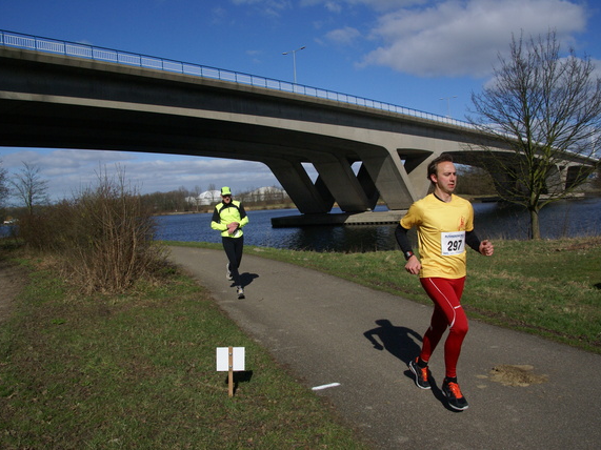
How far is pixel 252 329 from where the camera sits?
6.63m

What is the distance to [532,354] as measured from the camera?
5139mm

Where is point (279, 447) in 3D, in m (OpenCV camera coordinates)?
(-0.15, 1.60, 3.36)

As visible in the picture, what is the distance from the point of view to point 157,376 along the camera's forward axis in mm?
4697

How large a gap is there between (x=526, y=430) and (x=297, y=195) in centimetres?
5028

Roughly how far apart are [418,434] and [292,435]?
3.10ft

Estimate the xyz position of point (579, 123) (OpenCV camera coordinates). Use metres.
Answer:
(11.30, -4.12, 19.29)

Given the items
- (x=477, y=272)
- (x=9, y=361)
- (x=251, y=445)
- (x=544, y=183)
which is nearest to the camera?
(x=251, y=445)

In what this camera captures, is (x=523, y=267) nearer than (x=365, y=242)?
Yes

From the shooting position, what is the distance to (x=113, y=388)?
442 centimetres

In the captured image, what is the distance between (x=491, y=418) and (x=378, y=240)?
2650 cm

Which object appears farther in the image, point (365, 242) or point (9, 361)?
point (365, 242)

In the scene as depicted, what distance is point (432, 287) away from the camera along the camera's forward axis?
163 inches

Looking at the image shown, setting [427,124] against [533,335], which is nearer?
[533,335]

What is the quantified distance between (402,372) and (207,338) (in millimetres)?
2553

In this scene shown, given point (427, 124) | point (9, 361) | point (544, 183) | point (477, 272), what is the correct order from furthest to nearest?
point (427, 124) > point (544, 183) > point (477, 272) > point (9, 361)

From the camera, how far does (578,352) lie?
16.9ft

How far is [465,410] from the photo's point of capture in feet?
12.8

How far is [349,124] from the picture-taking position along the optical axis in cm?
3839

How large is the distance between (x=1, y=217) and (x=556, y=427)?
37155 millimetres

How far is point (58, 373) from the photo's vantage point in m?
4.87

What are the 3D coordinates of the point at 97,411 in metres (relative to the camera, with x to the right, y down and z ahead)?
(-1.72, 1.58, 3.93)

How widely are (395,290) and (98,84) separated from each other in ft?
68.8
